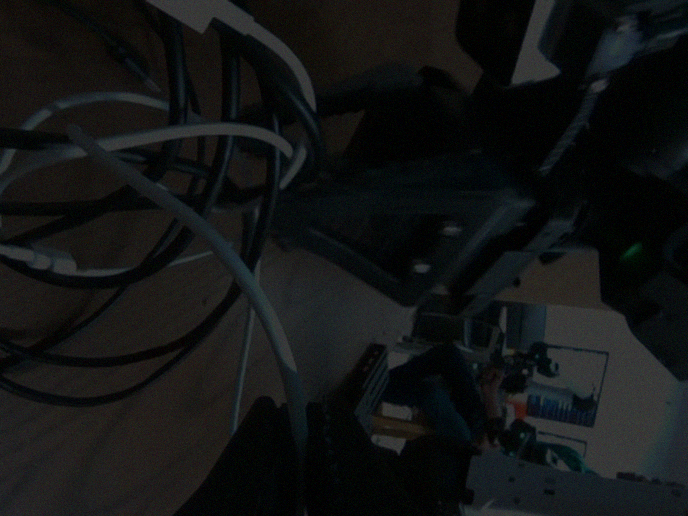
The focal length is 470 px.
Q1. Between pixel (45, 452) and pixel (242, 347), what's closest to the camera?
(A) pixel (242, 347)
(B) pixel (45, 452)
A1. (B) pixel (45, 452)

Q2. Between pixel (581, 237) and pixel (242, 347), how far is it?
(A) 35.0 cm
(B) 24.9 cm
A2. (B) 24.9 cm

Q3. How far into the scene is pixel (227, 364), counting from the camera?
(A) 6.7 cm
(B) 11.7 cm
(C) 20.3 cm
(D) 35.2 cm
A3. (D) 35.2 cm

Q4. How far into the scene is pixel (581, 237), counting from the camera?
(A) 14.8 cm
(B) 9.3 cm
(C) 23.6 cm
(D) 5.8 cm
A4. (C) 23.6 cm

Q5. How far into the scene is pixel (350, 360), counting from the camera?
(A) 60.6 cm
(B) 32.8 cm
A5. (A) 60.6 cm

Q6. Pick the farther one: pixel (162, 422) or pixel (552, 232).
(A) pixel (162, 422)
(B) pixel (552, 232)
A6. (A) pixel (162, 422)

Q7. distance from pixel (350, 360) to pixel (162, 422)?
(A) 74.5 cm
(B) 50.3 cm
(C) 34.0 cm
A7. (C) 34.0 cm

